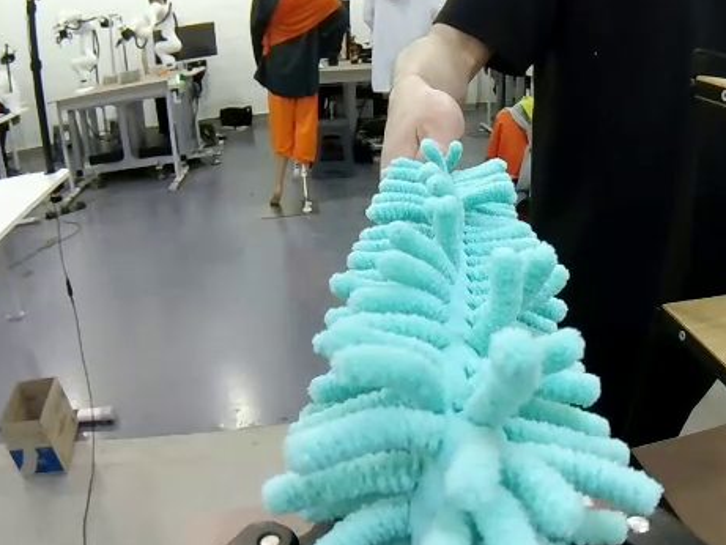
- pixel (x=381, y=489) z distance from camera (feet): 0.3
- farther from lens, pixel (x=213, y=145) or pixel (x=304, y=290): pixel (x=213, y=145)
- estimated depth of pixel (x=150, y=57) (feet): 13.5
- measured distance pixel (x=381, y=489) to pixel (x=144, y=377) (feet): 7.3
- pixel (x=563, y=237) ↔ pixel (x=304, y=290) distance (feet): 6.8
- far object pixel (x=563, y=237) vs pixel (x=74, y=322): pixel (x=74, y=322)
